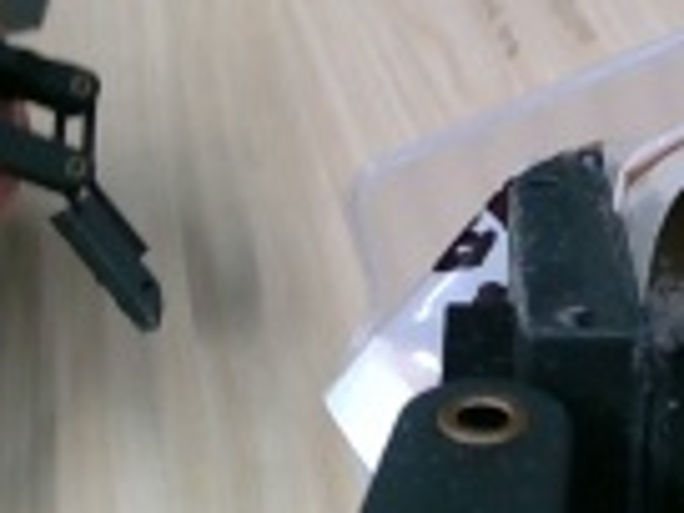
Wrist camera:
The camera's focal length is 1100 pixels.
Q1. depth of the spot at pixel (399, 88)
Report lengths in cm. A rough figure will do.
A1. Approx. 38 centimeters

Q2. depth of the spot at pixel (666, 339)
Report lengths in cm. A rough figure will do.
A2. Approx. 7 centimeters

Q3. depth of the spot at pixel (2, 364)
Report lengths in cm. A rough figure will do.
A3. Approx. 36 centimeters

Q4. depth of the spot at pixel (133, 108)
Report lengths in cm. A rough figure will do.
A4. Approx. 42 centimeters

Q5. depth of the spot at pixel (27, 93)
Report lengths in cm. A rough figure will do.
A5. Approx. 30 centimeters

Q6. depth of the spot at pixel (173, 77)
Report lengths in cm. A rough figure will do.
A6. Approx. 42 centimeters

